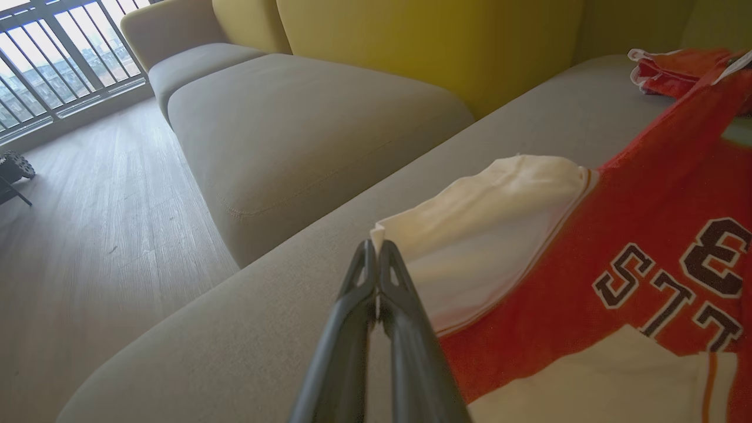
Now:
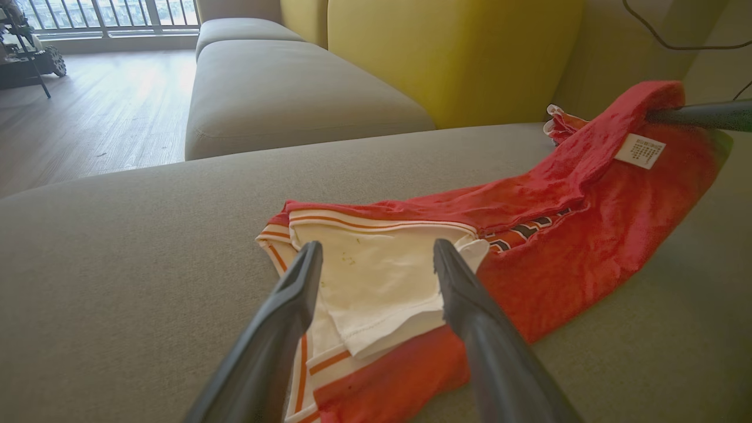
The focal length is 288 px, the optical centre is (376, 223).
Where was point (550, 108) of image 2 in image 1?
[631, 53]
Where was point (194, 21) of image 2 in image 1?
[135, 70]
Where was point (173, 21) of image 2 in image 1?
[114, 77]
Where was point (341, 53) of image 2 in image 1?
[313, 54]
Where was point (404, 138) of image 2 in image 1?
[485, 146]
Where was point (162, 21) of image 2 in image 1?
[104, 81]
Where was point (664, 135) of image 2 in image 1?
out of view
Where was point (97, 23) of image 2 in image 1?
[40, 107]
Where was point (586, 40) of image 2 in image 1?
out of view
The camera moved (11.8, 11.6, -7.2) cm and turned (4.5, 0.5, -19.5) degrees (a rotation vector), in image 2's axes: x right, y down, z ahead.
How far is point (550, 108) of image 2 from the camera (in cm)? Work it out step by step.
Same point in image 1: (631, 53)
Lens distortion: too large to triangulate
Estimated depth ≈ 46.5 cm
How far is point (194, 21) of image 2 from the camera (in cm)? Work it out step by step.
Same point in image 1: (135, 70)
Lens distortion: too large to triangulate
Estimated depth ≈ 282.0 cm
